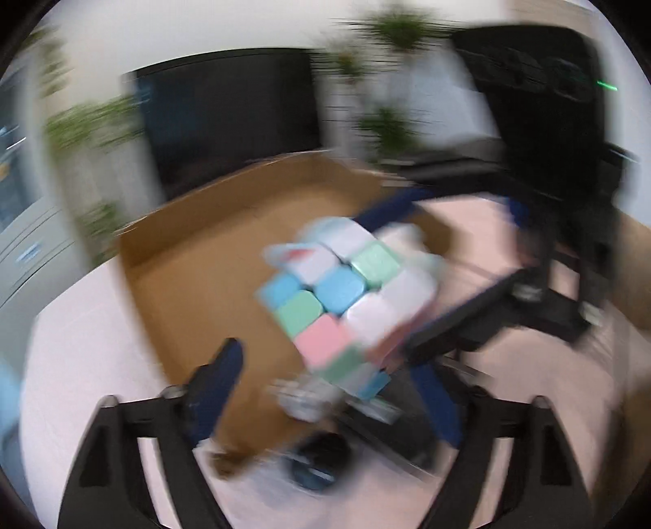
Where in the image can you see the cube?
(346, 300)

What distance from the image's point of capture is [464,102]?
124.0 centimetres
